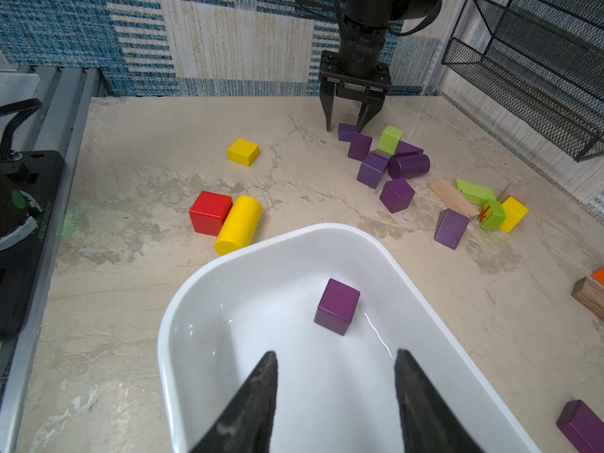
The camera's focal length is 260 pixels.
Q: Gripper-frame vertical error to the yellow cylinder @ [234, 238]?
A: down by 0.027 m
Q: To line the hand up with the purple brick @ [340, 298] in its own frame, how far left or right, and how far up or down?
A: right by 0.001 m / down by 0.059 m
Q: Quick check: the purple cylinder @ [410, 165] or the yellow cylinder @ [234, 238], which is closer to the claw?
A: the yellow cylinder
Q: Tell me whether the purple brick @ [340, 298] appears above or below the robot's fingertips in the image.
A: above
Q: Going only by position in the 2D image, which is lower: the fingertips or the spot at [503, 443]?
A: the spot at [503, 443]
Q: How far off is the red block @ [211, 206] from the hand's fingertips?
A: around 0.208 m
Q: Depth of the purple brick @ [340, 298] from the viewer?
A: around 0.214 m
